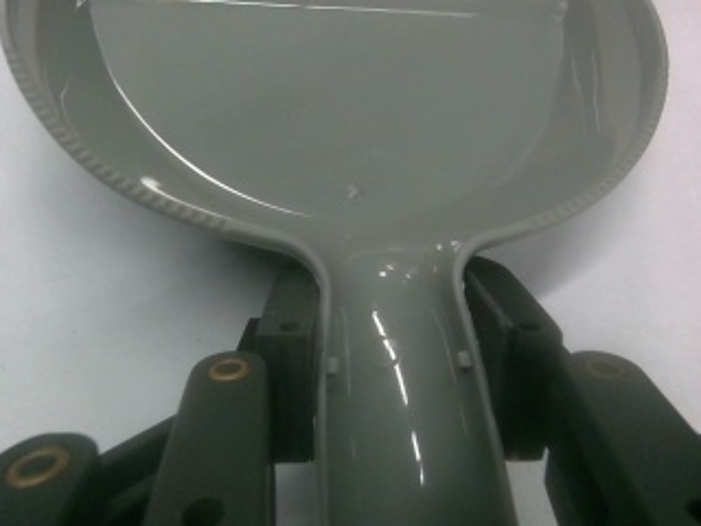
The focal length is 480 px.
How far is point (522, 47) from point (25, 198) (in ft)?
0.547

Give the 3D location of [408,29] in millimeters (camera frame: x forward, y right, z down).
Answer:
(164, 20, -80)

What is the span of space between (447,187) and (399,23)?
2.79 inches

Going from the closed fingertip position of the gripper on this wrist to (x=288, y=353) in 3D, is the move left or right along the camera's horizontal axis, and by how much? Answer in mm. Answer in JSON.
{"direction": "left", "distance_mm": 18}

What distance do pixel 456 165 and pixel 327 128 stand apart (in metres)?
0.039

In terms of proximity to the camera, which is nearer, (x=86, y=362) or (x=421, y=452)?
(x=421, y=452)

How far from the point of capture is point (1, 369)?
0.112 m

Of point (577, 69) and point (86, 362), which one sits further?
point (577, 69)

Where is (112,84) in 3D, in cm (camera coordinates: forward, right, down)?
(13.6, -6.9, -5.2)

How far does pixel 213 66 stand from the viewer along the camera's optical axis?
0.479 feet

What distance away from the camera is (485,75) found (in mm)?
161

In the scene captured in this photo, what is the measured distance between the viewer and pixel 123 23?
14.6cm

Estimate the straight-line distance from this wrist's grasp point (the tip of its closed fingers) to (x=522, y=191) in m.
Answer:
0.050

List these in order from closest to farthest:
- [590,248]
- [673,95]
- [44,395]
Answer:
[44,395], [590,248], [673,95]

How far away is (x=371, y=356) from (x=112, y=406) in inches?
2.71

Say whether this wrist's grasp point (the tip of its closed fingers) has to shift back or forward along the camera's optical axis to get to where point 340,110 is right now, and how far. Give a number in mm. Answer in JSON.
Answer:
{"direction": "forward", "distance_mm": 30}

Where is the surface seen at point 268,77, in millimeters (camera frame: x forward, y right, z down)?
(147, -25, -57)

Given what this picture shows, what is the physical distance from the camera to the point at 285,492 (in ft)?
0.291

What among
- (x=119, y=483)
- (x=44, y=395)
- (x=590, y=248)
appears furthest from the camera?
(x=590, y=248)

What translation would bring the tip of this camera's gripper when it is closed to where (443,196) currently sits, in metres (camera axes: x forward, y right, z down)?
(0.014, 0.017, -0.025)

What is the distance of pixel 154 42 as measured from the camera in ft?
0.480

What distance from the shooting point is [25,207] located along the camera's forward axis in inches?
5.08

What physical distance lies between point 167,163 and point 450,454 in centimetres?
9.7

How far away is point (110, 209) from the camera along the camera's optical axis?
130 millimetres

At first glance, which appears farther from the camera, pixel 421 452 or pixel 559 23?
pixel 559 23

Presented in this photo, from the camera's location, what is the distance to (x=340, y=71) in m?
0.154

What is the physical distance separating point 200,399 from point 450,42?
0.490ft
